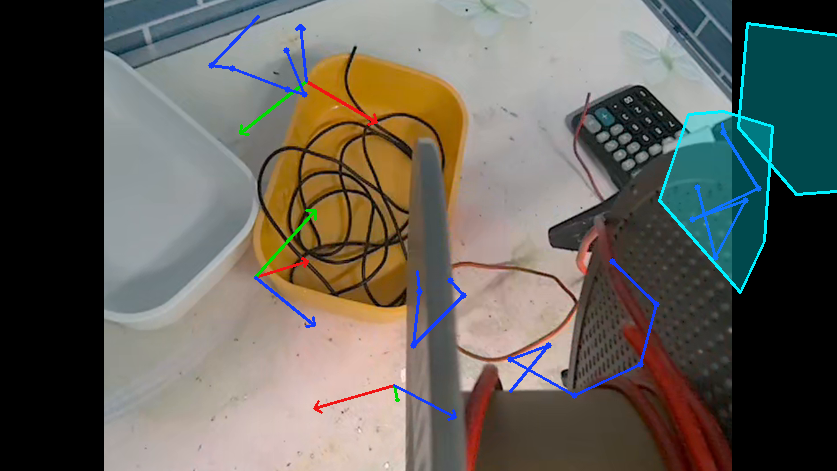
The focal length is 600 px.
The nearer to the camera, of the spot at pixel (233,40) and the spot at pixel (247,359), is the spot at pixel (247,359).
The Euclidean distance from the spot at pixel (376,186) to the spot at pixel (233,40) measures 24.1 cm.
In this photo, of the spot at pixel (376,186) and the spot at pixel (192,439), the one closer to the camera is the spot at pixel (192,439).
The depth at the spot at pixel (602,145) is 66.7 cm.
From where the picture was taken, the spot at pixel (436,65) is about 69.7 cm away.
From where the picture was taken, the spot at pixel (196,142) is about 55.5 cm away.
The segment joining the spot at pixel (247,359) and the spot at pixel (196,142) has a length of 19.0 cm.
